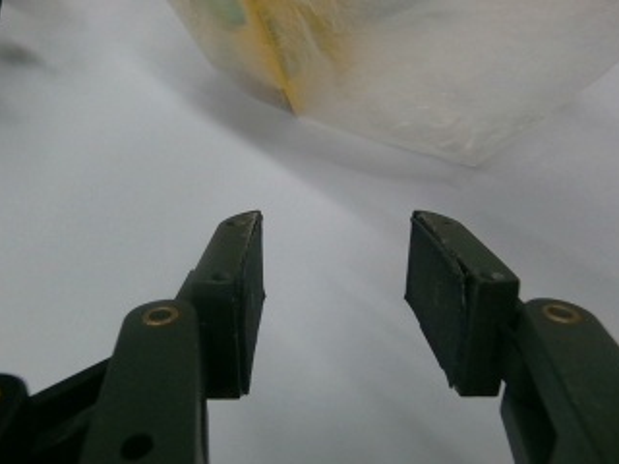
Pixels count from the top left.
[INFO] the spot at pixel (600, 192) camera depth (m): 0.15
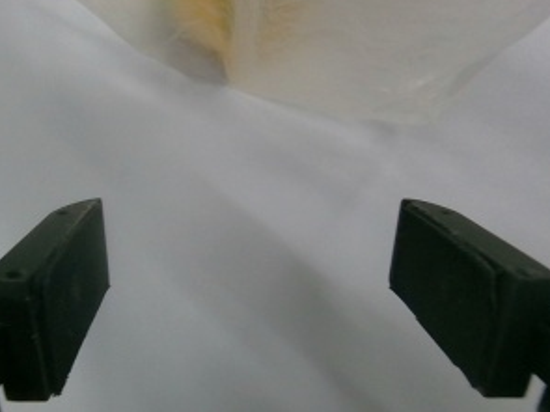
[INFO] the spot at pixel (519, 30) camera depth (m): 0.18
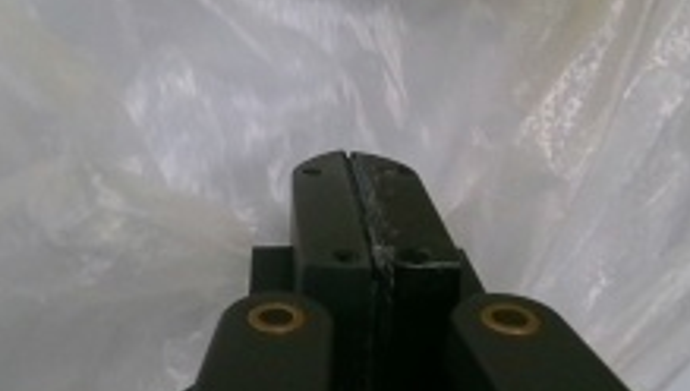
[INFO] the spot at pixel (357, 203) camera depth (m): 0.09
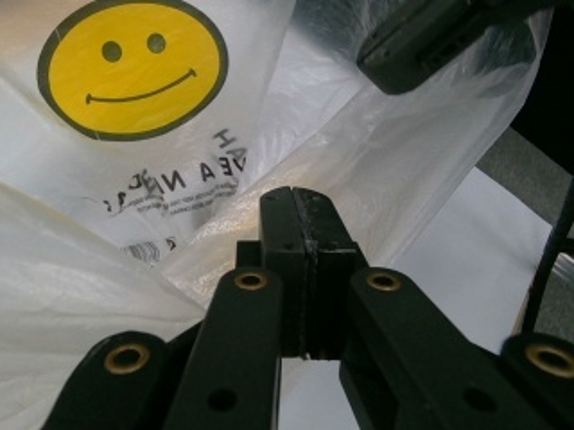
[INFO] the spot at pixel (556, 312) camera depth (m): 1.36
